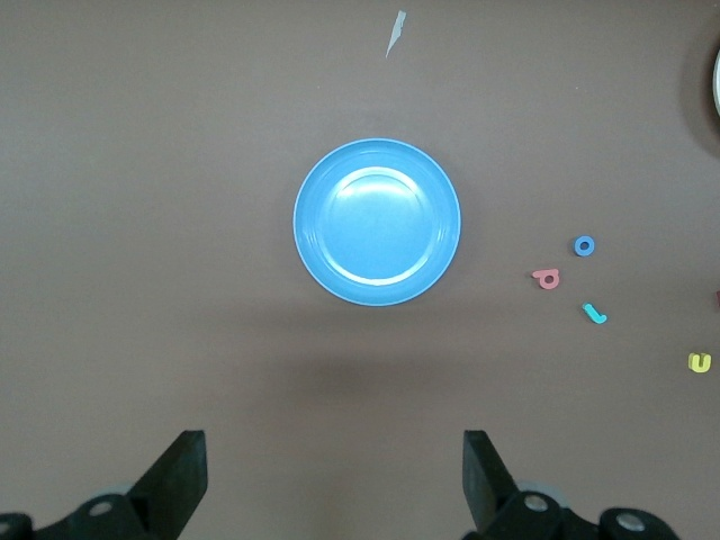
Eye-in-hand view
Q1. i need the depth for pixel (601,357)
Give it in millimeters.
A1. That's 559 millimeters.

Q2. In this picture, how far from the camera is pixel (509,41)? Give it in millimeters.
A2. 508 millimeters.

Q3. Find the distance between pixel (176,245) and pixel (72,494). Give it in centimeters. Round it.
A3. roughly 37 centimeters

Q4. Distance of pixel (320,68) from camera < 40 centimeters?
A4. No.

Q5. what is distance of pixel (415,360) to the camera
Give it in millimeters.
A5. I'd estimate 561 millimeters.

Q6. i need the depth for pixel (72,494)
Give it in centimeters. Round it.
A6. Roughly 59 centimeters.

